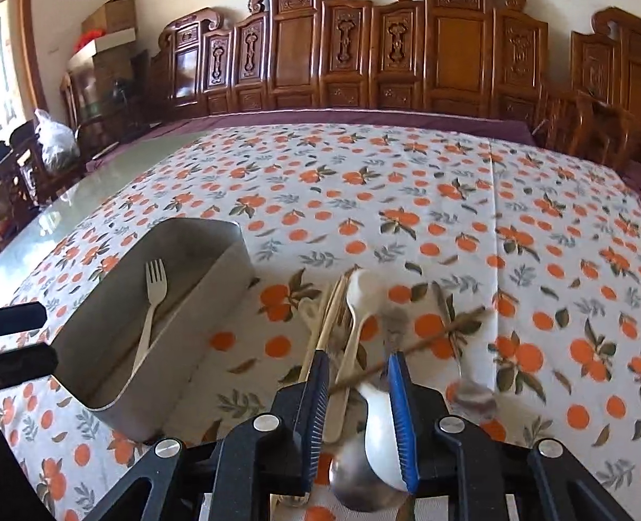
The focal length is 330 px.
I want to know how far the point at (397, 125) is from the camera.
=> 0.998 m
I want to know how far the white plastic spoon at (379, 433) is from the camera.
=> 0.160 m
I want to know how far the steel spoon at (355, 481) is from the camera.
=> 0.162 m
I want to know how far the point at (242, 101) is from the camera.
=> 1.466 m
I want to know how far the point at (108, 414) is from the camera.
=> 0.162 m
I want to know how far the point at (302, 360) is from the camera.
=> 0.239 m
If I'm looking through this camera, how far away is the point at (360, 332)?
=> 0.251 m
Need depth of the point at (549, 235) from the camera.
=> 0.315 m
